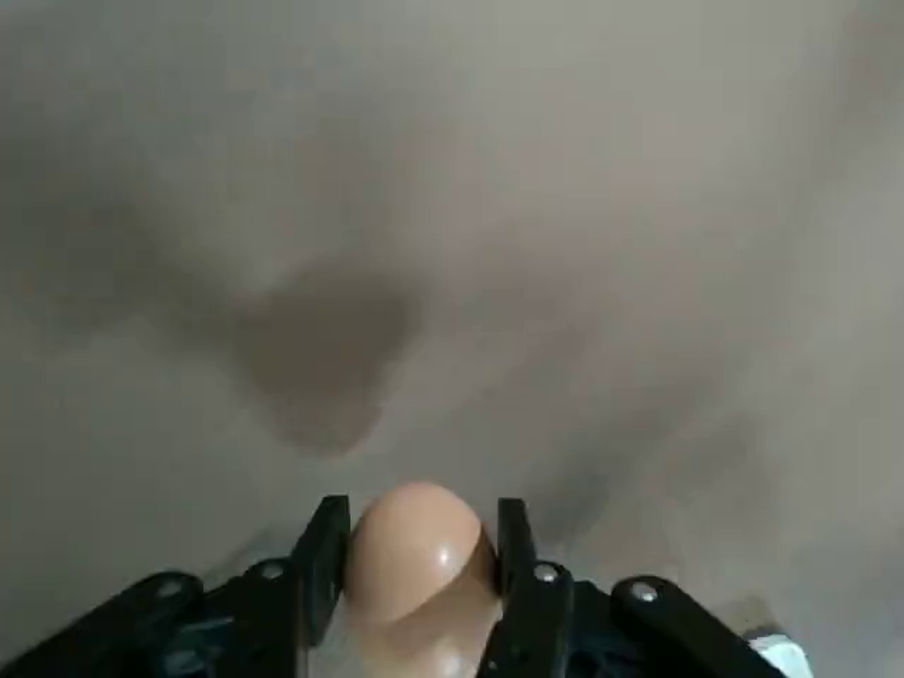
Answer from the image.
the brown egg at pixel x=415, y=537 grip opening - 3.6 cm
